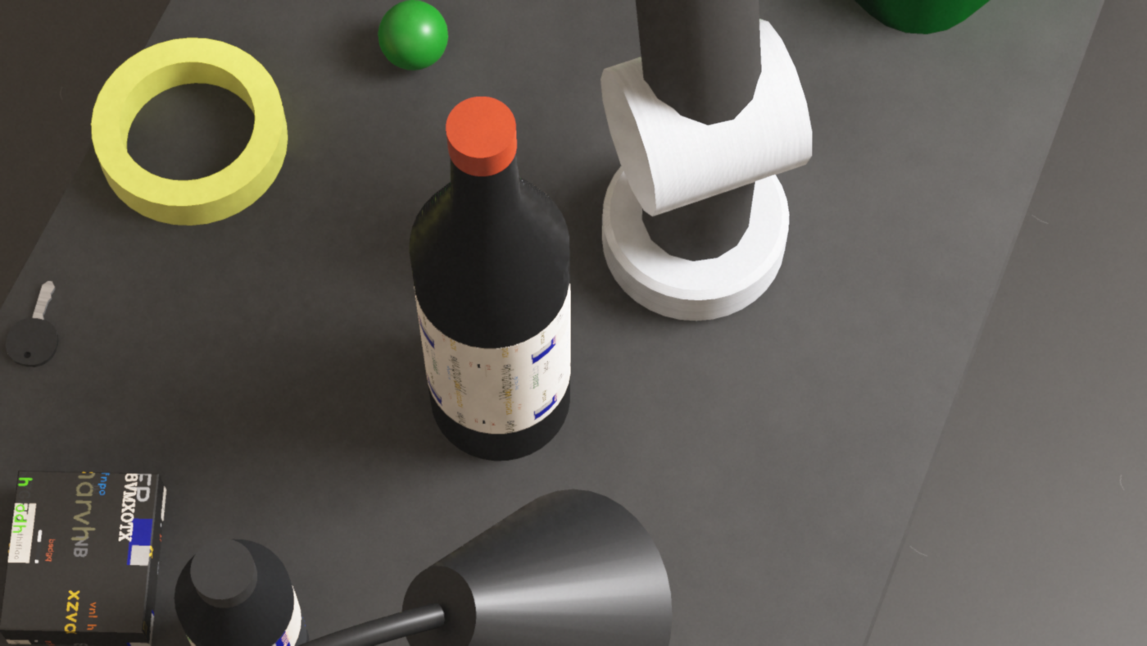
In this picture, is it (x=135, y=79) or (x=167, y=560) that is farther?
(x=135, y=79)

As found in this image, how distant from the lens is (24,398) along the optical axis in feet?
4.34

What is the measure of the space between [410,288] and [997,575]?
0.75 metres

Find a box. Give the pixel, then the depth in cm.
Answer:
(83, 558), 125.7 cm

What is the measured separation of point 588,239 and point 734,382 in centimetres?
11.7

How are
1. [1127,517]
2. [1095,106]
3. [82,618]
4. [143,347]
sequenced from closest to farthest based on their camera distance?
1. [82,618]
2. [143,347]
3. [1127,517]
4. [1095,106]

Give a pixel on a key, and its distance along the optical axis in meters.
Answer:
(34, 334), 1.334 meters

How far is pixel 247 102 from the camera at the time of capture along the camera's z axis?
1.39 meters

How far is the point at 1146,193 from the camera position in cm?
206.9

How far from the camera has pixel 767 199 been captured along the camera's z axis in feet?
4.37

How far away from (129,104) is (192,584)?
33.5cm

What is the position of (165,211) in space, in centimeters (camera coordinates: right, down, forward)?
(-22.6, -6.2, 135.2)

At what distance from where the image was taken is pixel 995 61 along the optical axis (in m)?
1.41

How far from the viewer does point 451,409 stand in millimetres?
1263

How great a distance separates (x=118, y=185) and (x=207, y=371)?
0.12m

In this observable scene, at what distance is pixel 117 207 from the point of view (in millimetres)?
1370

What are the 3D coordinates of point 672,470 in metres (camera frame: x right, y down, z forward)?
(0.053, 0.079, 1.305)

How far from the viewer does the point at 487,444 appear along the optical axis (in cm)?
128.7

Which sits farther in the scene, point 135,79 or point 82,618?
point 135,79
